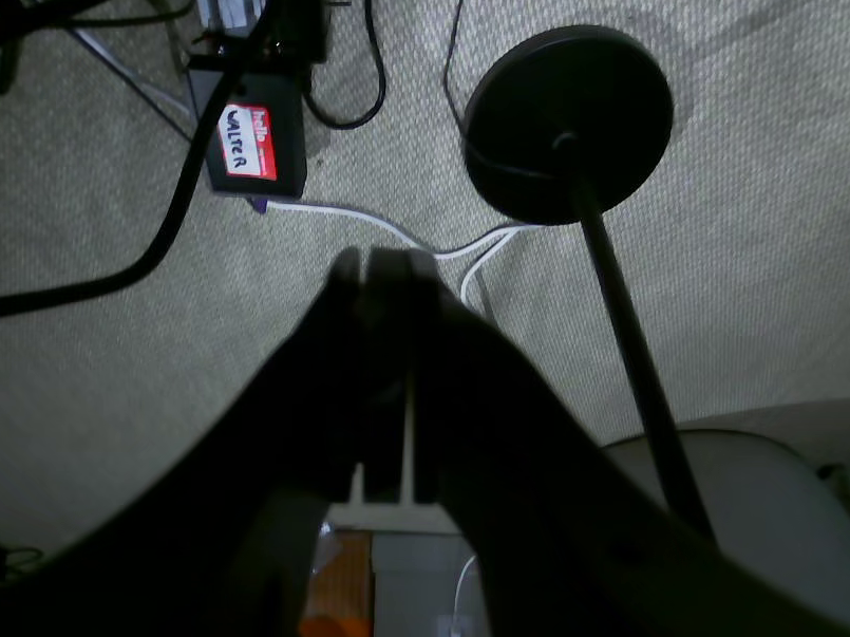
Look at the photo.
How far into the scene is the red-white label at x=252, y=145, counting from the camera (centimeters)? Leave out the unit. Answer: 51.7
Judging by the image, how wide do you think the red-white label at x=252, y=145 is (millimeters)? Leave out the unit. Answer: 48
